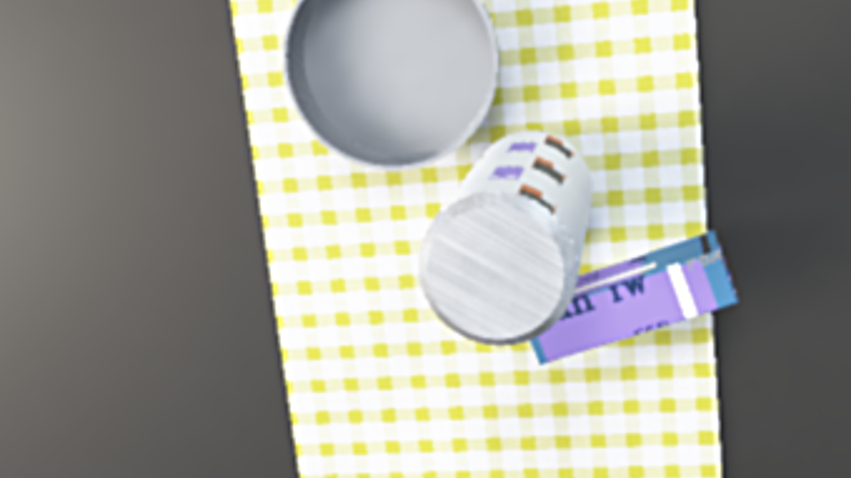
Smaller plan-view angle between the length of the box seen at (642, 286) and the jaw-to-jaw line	23°
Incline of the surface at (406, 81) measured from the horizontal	0°
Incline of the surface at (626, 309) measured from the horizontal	0°
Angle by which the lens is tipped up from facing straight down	18°
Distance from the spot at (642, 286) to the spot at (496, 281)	11.5 cm
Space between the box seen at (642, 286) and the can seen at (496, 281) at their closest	1.8 cm
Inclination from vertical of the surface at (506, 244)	90°
